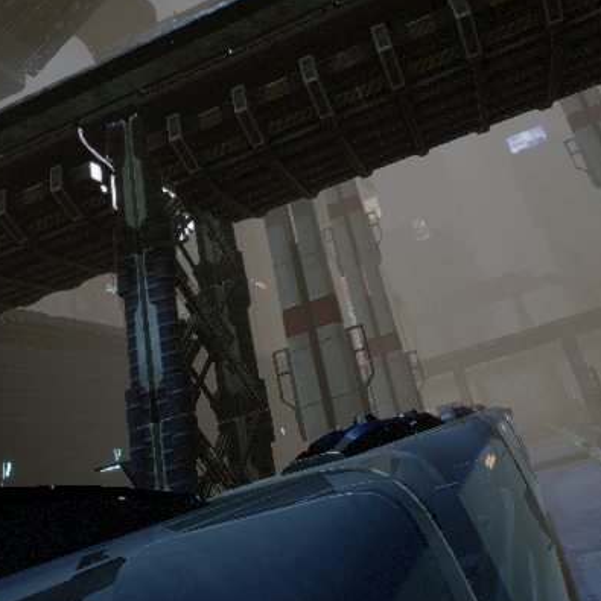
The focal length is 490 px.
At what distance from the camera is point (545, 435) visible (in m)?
70.3

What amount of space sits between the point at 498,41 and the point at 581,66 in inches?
76.5

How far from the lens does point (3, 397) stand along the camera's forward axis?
68.5 ft

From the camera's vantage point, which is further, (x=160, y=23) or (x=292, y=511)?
(x=160, y=23)

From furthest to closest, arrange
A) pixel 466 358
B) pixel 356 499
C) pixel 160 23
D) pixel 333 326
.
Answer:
pixel 466 358, pixel 160 23, pixel 333 326, pixel 356 499

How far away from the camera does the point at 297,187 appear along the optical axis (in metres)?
10.0

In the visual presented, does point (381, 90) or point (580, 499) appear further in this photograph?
point (580, 499)

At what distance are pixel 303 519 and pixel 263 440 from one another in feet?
24.8

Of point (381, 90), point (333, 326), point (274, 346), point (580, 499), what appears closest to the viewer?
point (381, 90)

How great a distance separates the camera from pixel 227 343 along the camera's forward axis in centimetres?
1032

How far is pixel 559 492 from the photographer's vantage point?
3035 centimetres

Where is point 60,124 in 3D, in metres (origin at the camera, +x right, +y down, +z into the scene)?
(-4.67, -3.53, 10.08)

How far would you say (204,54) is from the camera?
887cm

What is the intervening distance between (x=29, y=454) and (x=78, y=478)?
2.55m

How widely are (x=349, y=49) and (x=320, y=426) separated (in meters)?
12.8

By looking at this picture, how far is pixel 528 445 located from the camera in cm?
6432

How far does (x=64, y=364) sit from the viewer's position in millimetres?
23885

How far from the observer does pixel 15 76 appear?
1023 inches

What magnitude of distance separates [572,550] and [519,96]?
62.0 ft

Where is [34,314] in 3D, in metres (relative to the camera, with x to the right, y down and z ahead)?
(-11.85, 0.46, 24.23)

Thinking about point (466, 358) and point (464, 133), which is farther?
point (466, 358)

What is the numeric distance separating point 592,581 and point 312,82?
17.8 metres

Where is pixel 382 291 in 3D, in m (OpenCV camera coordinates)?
(4.95, -0.60, 28.36)
